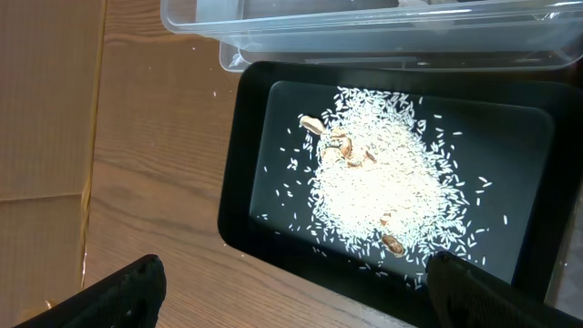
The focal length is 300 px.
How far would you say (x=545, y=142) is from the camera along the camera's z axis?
21.2 centimetres

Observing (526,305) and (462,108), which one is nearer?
(526,305)

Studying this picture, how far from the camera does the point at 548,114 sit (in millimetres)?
210

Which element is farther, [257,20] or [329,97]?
[329,97]

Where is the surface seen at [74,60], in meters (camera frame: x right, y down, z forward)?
(-0.328, -0.156, 0.440)

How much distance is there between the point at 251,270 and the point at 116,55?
0.377m

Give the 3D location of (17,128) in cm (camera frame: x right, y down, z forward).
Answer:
(-38.0, -5.0, 40.5)

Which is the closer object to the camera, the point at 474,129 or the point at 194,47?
the point at 474,129

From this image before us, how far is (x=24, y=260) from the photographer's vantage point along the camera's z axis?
0.443m

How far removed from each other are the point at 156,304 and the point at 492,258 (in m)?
0.243

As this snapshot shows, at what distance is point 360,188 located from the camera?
0.276 meters

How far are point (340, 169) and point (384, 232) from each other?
2.75 inches

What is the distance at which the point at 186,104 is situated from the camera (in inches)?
15.00

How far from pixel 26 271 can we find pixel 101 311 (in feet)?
1.786

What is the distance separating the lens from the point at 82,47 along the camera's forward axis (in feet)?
1.457

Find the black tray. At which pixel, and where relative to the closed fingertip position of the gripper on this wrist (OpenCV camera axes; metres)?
[250,182], offset (-0.046, -0.013, 0.235)

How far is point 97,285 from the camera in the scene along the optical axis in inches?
2.77

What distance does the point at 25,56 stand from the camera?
397 mm
